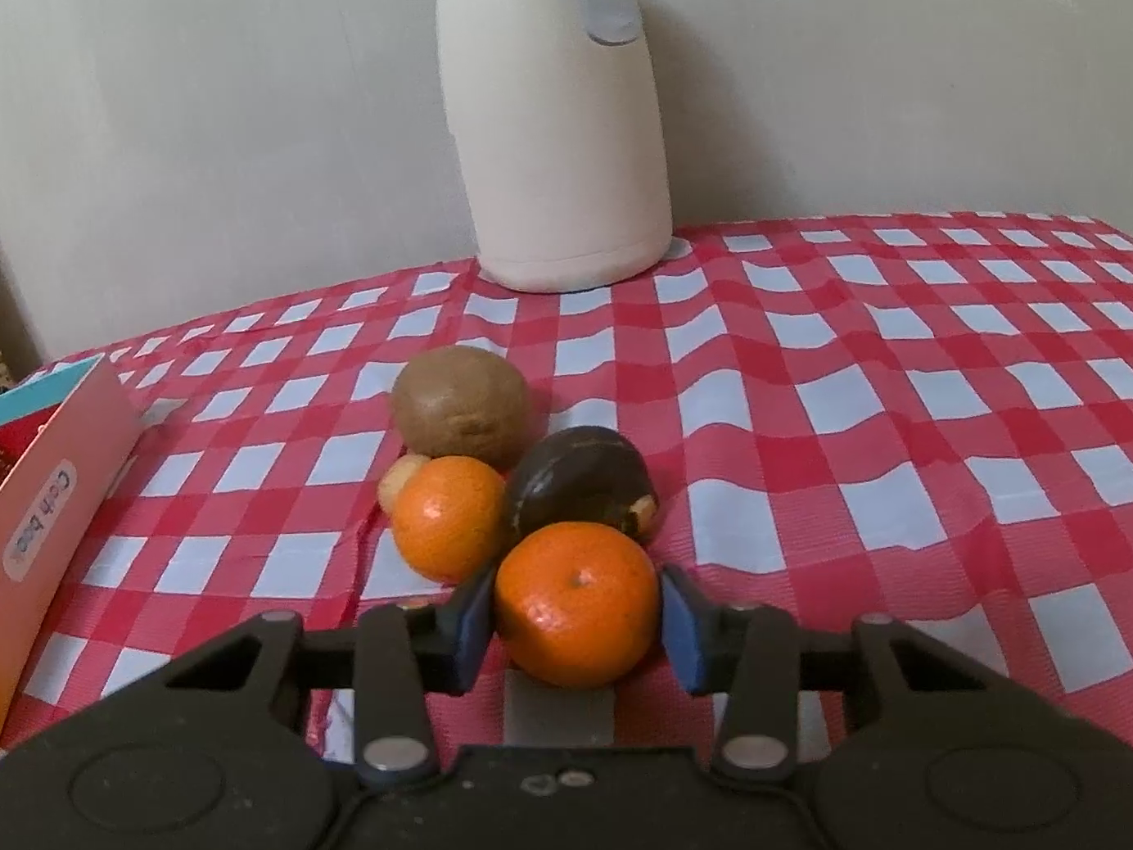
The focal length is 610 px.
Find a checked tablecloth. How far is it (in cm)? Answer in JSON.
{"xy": [922, 404], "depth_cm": 21.5}
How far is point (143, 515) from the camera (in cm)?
24.0
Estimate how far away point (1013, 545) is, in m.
0.15
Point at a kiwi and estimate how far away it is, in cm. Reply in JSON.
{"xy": [462, 411], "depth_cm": 20.4}
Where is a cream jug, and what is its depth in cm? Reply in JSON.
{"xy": [563, 117], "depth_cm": 28.6}
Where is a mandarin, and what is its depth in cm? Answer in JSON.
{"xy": [577, 603], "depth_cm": 12.0}
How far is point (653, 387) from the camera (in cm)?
25.4
